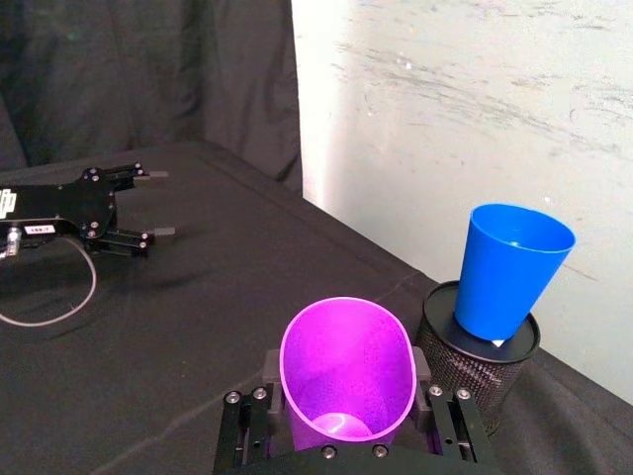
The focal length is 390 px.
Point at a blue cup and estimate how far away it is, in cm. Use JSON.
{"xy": [493, 296], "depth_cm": 25.3}
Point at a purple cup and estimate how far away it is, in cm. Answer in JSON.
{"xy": [346, 356], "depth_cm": 17.5}
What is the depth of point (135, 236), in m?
0.355
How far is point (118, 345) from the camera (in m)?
0.369
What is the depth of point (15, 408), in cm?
31.1
